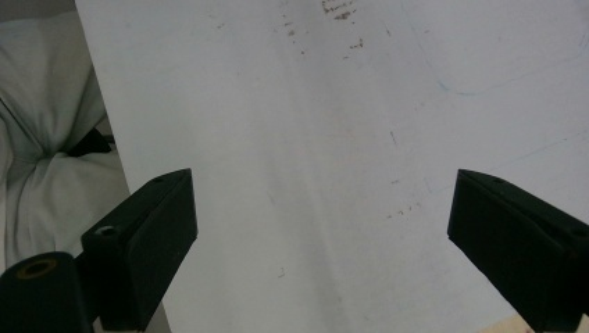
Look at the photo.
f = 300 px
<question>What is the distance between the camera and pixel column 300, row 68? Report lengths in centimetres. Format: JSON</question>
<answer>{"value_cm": 28.4}</answer>
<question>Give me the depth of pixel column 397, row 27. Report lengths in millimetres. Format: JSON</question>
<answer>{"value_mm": 295}</answer>
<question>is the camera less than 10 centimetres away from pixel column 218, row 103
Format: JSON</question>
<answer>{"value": false}</answer>
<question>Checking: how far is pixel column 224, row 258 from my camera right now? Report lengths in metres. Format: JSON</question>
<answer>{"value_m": 0.255}</answer>
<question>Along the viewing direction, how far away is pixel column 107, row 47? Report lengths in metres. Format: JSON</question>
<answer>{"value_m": 0.279}</answer>
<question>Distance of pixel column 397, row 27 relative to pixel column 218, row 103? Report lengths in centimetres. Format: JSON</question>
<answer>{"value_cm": 18.9}</answer>
